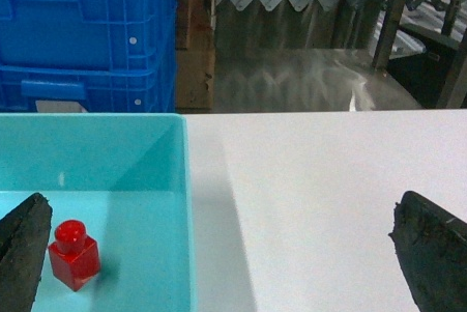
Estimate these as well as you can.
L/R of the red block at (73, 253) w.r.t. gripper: Left
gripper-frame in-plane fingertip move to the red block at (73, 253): Left 10.0 cm, then down 21.1 cm
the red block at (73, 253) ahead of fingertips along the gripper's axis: 16.4 cm
